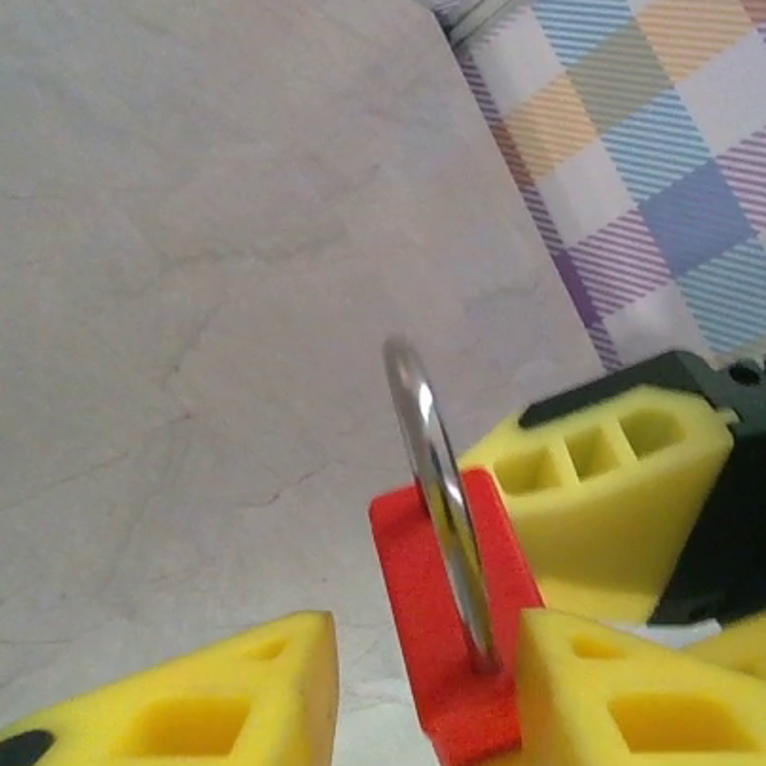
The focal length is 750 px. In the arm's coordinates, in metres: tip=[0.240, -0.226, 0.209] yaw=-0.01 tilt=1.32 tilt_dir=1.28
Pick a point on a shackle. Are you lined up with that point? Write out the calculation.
Shackle: at (438, 461)
Spot straight below the gripper: (403, 661)
Offset right in the picture: about -0.011 m (measured in the arm's xy plane; from this camera angle, the point appears right of the landing spot)
Offset up in the picture: about 0.018 m
Picture right, in the arm's axes = (cos(yaw), sin(yaw)) = (cos(-0.01), sin(-0.01)) = (1.000, -0.010)
Picture up, in the arm's axes = (-sin(yaw), cos(yaw)) = (0.010, 1.000)
Move = offset right * picture right + offset up * picture up = -0.011 * (1.000, -0.010) + 0.018 * (0.010, 1.000) = (-0.011, 0.018) m
Goal = tip + move = (0.240, -0.226) + (-0.011, 0.018) = (0.229, -0.208) m
Length of the move = sqrt((-0.011)^2 + 0.018^2) = 0.021 m
Lined up (within 0.02 m)? 0.021 >= 0.02, so no
